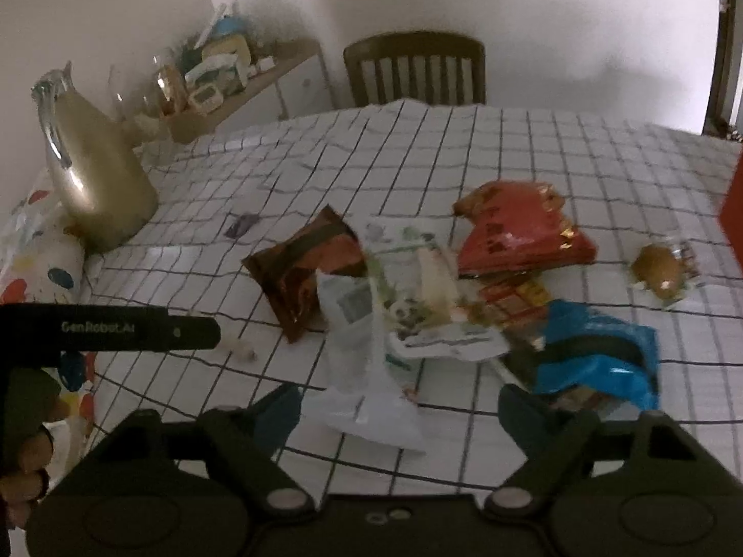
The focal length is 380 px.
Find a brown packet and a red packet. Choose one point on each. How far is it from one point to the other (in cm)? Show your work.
Brown packet: pixel (308, 268), depth ≈ 27.6 cm
Red packet: pixel (521, 234), depth ≈ 25.3 cm
Difference in the image plane ≈ 15.3 cm
Depth difference = 27.6 − 25.3 = 2.3 cm
Distance = √(difference in the image plane² + depth difference²) = √(15.3² + 2.3²) = 15.5 cm
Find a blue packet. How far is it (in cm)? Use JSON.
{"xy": [593, 355], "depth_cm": 18.5}
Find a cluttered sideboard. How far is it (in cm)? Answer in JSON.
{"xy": [246, 85], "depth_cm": 78.4}
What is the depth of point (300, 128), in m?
0.561
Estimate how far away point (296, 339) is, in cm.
27.9
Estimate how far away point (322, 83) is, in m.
1.061
